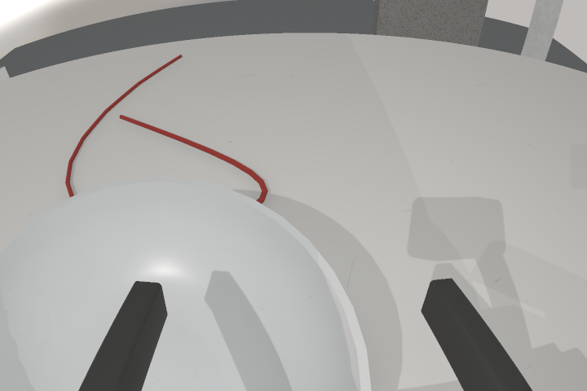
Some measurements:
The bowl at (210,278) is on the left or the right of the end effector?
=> left
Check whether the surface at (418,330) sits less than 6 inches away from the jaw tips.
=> yes
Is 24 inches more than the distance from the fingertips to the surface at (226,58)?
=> yes
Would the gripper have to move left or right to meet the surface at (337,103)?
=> right
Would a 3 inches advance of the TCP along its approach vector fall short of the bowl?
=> no
